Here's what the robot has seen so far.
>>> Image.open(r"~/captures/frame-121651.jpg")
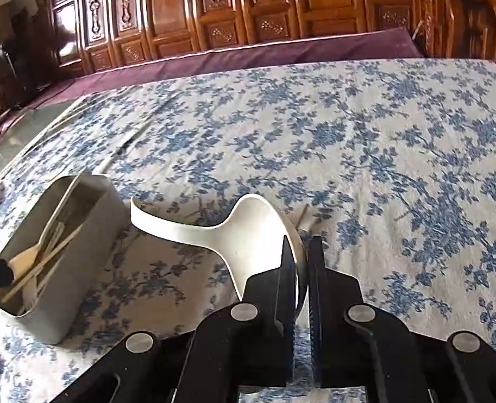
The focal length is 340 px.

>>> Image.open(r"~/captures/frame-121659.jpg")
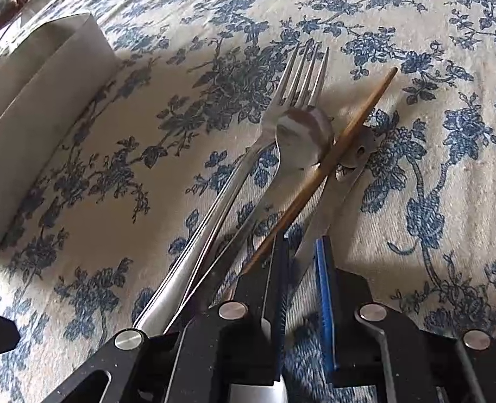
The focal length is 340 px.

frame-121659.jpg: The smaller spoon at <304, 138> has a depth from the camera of 6.1 inches.
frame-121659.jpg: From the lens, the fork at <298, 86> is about 7.3 inches away.
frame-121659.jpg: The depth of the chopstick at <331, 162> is 6.0 inches.
